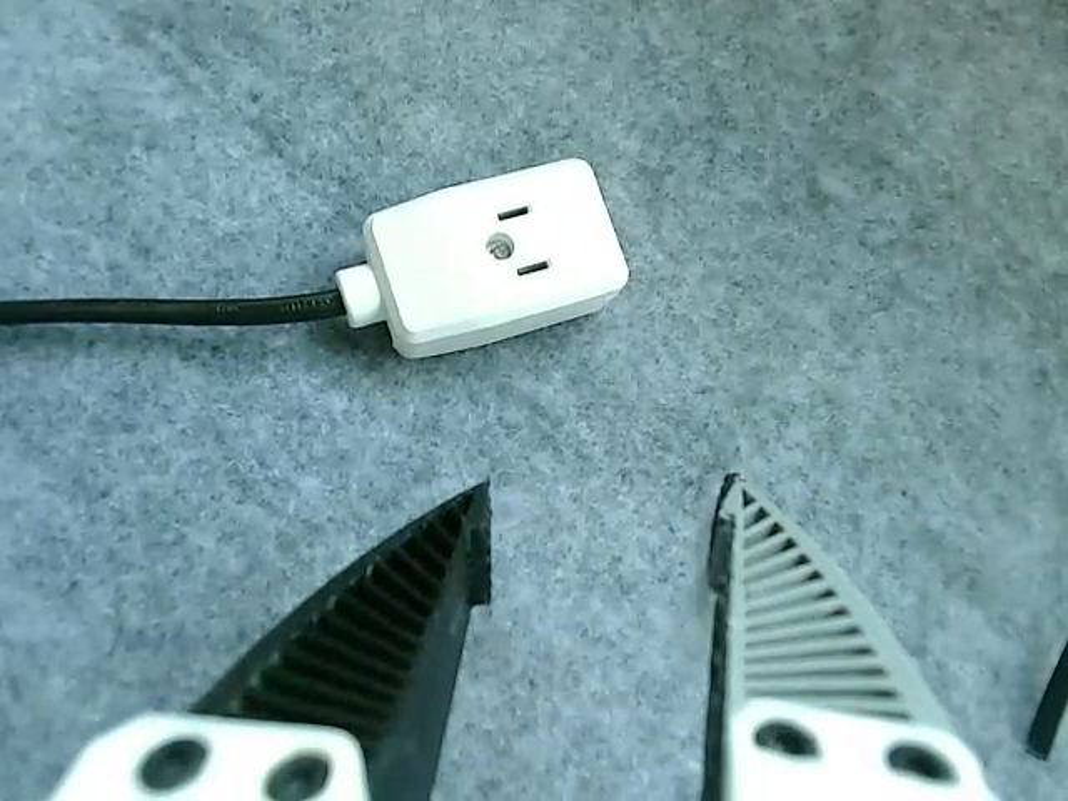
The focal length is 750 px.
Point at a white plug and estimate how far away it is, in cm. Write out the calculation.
Pixel: (479, 262)
Edges: (344, 301), (612, 223)
Span in the image = √((612 − 344)² + (301 − 223)²) = 279 px
Real span ≈ 5.7 cm
Depth = focal length × real span ÷ span in the image = 750 × 5.7 ÷ 279 = 15.3 cm
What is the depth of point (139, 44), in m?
0.17
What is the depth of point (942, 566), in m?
0.18
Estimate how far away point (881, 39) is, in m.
0.21
